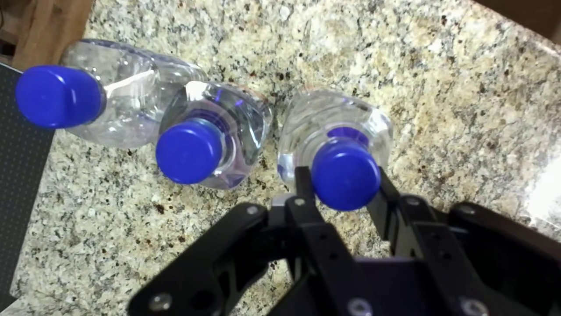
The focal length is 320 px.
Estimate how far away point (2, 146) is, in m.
1.215
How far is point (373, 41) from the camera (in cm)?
31.0
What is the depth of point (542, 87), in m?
0.316
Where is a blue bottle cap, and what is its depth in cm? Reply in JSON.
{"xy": [345, 171], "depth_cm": 13.9}
